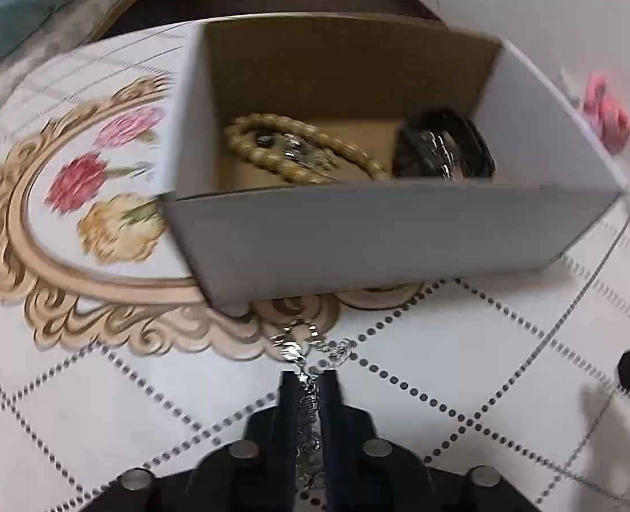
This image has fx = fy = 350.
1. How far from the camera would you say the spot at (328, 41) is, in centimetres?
15.9
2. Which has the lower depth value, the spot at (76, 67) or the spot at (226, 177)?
spot at (226, 177)
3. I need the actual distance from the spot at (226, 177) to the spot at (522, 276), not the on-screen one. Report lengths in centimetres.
16.4
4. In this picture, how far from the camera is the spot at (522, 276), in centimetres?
16.2
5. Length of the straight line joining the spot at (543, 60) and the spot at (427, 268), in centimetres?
102.6
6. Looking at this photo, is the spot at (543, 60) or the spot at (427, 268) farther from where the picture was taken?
spot at (543, 60)
